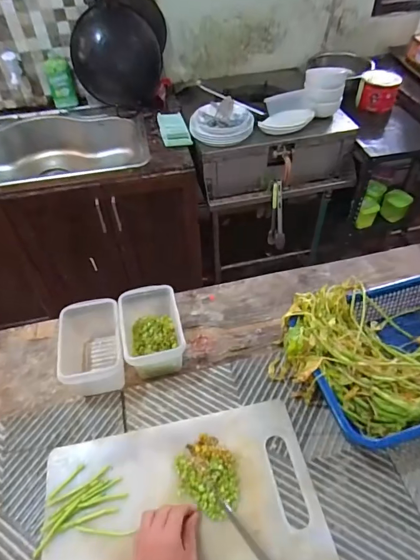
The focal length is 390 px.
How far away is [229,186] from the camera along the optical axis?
1488 mm

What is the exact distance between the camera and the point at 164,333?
75.6cm

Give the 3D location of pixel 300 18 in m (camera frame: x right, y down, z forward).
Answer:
(0.372, -1.077, 1.607)

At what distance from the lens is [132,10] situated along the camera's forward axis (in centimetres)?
137.9

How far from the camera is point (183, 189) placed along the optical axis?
137.9 centimetres

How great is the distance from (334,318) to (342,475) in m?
0.248

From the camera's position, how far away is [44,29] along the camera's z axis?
1456mm

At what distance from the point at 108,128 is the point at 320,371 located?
1477 mm

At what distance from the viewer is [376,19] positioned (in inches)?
69.79

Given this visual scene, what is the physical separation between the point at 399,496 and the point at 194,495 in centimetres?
30.4

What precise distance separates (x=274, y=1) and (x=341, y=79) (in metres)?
0.493

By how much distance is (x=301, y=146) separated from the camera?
1.384 metres

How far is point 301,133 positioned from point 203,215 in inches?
19.19

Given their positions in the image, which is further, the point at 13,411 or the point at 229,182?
the point at 229,182

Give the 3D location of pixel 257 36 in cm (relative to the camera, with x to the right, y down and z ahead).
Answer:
(19.9, -101.9, 163.0)

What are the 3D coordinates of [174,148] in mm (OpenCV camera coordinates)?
(-129, -479, 1421)

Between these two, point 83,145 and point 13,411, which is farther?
point 83,145

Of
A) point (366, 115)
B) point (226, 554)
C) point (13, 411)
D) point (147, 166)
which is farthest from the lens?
point (366, 115)

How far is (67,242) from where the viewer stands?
5.009 ft

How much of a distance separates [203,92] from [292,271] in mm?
1079

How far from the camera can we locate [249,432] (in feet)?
2.122

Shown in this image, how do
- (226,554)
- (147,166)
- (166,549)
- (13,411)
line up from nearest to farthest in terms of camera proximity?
(166,549) < (226,554) < (13,411) < (147,166)
